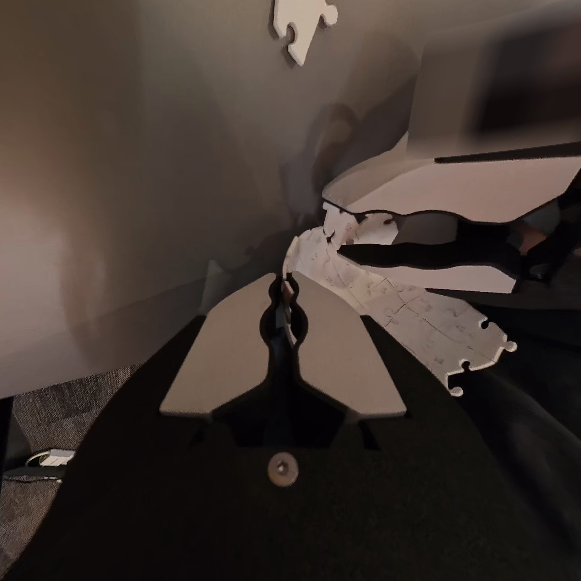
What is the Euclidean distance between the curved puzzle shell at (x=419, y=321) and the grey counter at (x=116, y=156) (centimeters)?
19 cm
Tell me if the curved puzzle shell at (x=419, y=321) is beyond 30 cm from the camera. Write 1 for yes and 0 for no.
0
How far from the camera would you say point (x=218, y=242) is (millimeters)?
129 mm
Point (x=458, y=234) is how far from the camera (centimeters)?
15 cm
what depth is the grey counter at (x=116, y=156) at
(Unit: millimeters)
89 mm
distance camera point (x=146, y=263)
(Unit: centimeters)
11 cm
